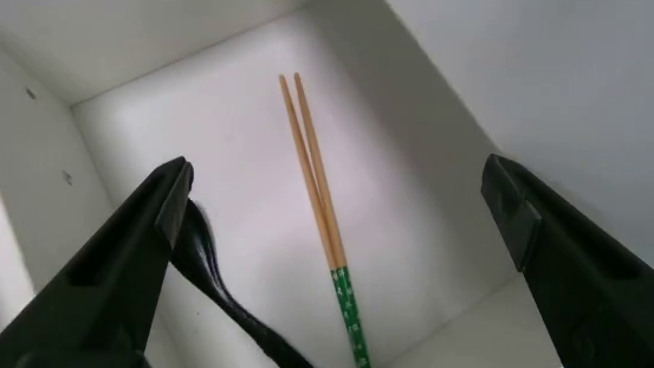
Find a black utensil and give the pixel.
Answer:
(219, 289)

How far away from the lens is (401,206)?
0.887 feet

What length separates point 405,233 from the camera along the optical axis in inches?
10.50

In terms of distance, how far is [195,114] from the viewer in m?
0.291

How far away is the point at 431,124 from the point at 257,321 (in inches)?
7.22

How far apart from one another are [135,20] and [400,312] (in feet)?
0.884

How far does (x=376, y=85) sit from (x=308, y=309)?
0.549 ft

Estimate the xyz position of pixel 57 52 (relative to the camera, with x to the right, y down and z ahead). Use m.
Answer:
(-0.182, -0.088, 0.250)

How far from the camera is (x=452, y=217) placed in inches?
10.54

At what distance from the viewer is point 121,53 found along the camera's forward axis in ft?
0.910

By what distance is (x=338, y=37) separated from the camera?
0.975 ft

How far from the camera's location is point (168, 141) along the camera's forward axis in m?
0.288

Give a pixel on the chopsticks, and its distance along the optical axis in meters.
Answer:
(319, 188), 0.274 meters

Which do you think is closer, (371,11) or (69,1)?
(69,1)

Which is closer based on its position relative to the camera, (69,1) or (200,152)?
(69,1)

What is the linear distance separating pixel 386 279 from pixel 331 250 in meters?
0.041

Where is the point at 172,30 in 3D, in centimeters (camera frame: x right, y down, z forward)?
(-11.5, -11.4, 28.0)

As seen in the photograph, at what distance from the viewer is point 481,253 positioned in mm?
263
